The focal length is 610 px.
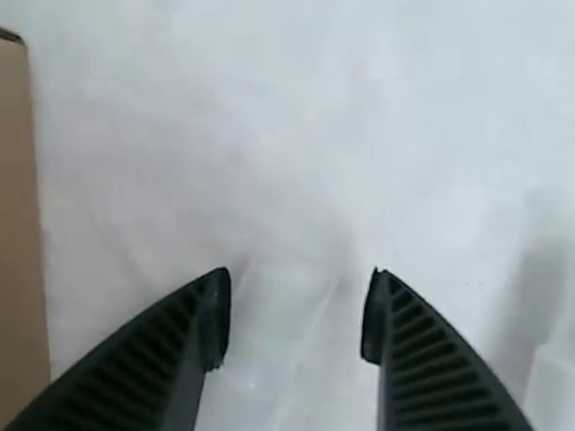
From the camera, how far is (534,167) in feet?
0.48

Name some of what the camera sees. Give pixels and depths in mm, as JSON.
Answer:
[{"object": "white desk", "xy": [370, 67], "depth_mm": 142}]

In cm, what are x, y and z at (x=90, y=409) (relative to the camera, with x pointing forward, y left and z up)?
(9.5, 3.1, -3.1)

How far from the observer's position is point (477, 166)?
14.6cm

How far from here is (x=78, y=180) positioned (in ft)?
0.48

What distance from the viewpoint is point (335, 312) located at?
153 millimetres

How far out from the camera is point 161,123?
146 mm

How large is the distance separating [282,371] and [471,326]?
0.05 metres

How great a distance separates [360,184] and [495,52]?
42 millimetres

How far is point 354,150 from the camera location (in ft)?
0.48

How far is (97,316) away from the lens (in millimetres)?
152

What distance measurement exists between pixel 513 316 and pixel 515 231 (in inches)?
0.83

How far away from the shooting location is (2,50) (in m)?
0.13

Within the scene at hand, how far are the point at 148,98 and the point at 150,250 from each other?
3.7 centimetres

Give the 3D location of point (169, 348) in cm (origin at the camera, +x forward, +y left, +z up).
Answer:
(11.2, 2.2, -2.5)
